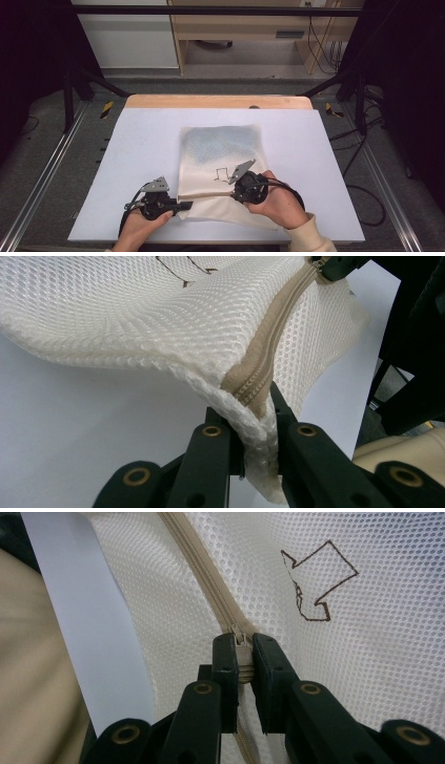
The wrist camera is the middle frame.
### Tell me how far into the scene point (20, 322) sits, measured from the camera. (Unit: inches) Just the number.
3.9

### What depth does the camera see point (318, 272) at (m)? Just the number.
0.163

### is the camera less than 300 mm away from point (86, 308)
Yes.

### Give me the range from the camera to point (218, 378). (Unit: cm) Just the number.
7.5

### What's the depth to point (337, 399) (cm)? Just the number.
18.6

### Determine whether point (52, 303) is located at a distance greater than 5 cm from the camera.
Yes.

